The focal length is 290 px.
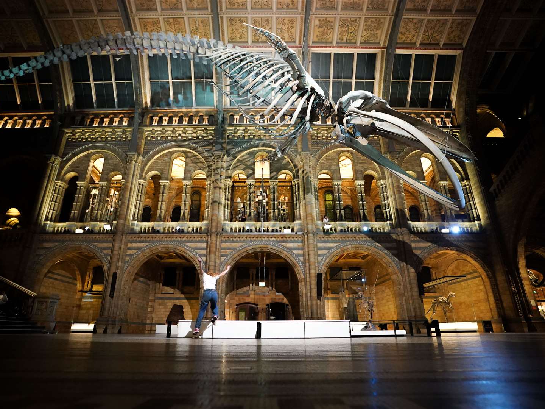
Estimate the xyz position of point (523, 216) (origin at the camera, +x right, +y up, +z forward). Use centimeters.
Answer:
(1044, -48, 1242)

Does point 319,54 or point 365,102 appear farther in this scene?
point 319,54

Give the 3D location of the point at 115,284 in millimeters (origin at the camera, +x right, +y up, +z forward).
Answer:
(-6937, -3549, 12561)

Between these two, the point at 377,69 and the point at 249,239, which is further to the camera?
the point at 377,69

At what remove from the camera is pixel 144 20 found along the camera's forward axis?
1499cm

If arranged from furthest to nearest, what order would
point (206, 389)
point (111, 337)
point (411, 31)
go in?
1. point (411, 31)
2. point (111, 337)
3. point (206, 389)

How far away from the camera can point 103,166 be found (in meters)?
15.0

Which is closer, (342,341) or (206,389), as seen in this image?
(206,389)

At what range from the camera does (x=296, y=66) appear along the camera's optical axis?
6932mm

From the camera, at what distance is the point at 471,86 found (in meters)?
15.9

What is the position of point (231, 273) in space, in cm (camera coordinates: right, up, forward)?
(-231, -387, 1625)

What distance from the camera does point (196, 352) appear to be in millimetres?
2195

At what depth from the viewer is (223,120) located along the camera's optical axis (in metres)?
16.1

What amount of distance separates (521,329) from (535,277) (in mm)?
6844

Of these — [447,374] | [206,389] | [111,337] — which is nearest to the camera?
[206,389]

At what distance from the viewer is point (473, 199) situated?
1476 centimetres

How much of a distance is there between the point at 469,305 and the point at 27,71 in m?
20.4

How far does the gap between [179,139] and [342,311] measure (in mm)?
13021

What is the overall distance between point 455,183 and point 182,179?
487 inches

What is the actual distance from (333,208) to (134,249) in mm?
11563

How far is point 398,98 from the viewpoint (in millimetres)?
17028

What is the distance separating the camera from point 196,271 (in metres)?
16.8

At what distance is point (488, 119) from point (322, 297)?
15.2m
